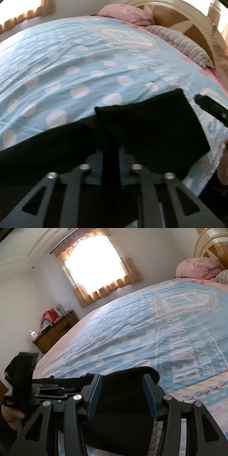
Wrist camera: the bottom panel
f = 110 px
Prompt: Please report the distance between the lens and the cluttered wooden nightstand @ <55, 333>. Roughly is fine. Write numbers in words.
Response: Seven feet

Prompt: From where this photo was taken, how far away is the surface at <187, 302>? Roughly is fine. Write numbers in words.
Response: One foot

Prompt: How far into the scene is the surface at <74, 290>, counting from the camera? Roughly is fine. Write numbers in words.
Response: Seven feet

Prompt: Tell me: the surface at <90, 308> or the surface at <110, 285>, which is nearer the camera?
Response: The surface at <110, 285>

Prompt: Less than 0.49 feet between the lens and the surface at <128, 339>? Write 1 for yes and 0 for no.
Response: 0

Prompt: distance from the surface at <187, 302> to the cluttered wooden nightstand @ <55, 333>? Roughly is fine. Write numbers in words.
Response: Eight feet

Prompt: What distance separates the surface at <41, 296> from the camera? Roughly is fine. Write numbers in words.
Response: Seven feet

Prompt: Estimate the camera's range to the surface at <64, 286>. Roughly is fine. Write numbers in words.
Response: Seven feet

